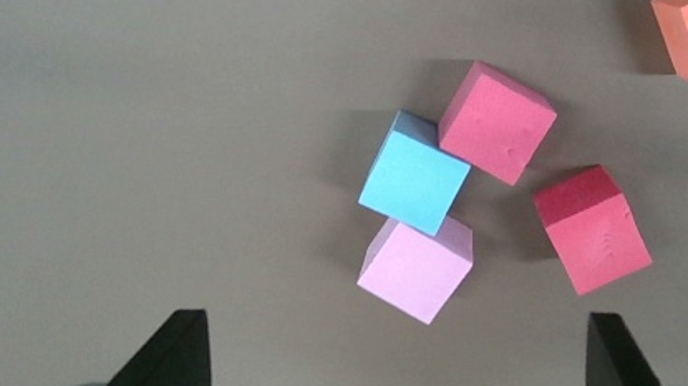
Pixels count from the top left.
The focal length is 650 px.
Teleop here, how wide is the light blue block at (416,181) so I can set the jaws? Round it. Approx. 6 centimeters
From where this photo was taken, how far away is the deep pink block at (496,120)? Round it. Approx. 44 centimeters
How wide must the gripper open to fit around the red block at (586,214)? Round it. Approx. 6 centimeters
